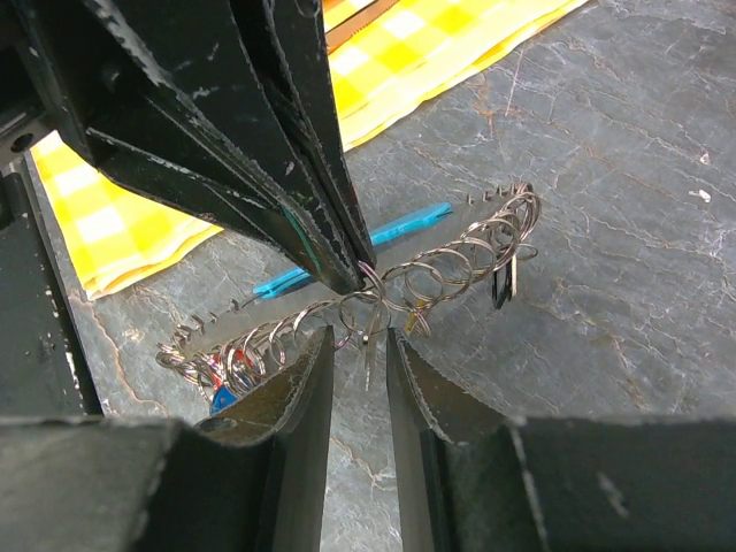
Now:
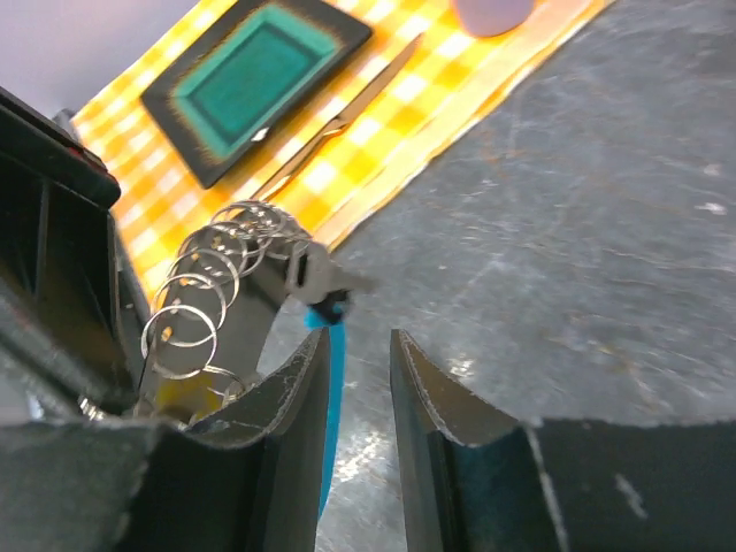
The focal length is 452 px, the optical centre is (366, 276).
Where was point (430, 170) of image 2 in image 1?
[419, 114]
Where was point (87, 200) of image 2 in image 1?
moved
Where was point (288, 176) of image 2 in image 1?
hidden
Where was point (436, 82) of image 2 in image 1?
[434, 23]
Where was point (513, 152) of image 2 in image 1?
[510, 110]
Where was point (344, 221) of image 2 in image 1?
hidden
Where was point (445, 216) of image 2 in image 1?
[432, 164]
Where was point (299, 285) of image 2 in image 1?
moved
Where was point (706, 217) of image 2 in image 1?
[696, 203]
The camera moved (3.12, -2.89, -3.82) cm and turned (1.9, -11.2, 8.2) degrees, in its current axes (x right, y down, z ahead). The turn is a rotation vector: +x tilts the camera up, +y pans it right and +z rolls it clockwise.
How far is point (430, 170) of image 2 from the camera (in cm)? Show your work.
Match in image 1: (419, 114)
Lens distortion: small
Corrected for the turn = (419, 114) rotated by (-1.9, 11.2, -8.2) degrees = (487, 112)
Parallax in y = 112 − 170 = -58 px
Pixels from centre = 112 − 276 = -164 px
Depth = (focal length × move down − pixels from centre × move ahead) / parallax = (452 × (-2.89) − (-164) × (-3.82)) / (-58) = (-1306.28 − 626.48) / (-58) = -1932.76 / (-58) = 33.3 cm
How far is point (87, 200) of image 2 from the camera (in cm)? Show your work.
Match in image 1: it moved, so can't triangulate
Depth by eye ≈ 15.7 cm
